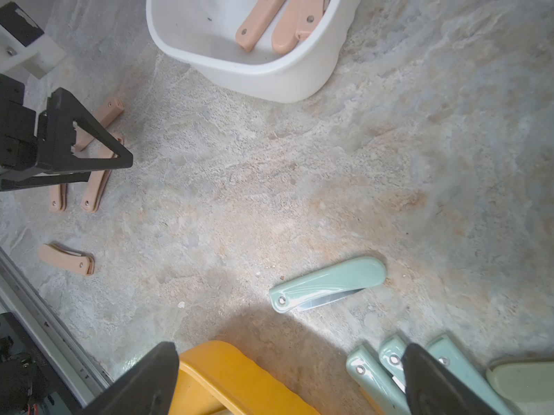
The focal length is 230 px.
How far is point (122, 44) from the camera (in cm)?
31.0
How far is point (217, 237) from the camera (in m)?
0.24
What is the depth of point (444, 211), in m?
0.17
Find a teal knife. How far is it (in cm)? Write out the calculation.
Location: (325, 286)
Opposite edges: (272, 304), (384, 266)
Span in pixels = √((384 - 272)² + (304 - 266)²) = 118 px
Physical span ≈ 10.0 cm
Distance = focal length · physical span / span in pixels = 230 · 10.0 / 118 = 19.5 cm
